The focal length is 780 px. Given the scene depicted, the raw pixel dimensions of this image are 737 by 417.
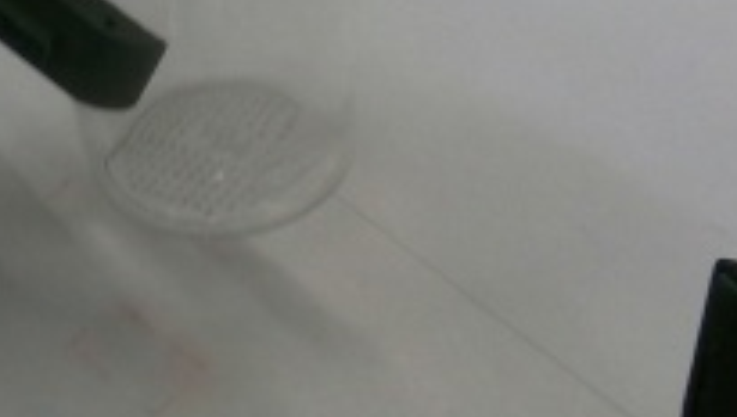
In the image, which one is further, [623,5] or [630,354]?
[623,5]

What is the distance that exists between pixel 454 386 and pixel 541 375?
2.7cm

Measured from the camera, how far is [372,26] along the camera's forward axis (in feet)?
1.32

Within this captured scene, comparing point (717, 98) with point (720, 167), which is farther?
point (717, 98)

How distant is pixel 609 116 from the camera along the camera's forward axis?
1.145ft

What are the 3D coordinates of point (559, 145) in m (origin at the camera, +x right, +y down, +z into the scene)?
(0.074, -0.025, 0.335)

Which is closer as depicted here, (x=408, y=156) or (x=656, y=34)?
(x=408, y=156)

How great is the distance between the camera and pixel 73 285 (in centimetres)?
27.3

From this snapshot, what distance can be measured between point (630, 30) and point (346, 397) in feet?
0.80

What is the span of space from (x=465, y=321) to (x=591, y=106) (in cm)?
13.3

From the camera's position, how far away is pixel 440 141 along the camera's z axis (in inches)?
13.22

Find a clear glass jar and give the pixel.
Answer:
(231, 80)

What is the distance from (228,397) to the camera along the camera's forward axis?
0.24 metres

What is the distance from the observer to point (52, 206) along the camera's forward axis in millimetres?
303

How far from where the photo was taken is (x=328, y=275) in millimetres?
281

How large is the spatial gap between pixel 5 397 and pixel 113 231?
0.08 metres

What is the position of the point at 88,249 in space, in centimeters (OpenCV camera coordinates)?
(-10.7, 1.6, 28.6)

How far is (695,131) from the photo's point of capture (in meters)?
0.34
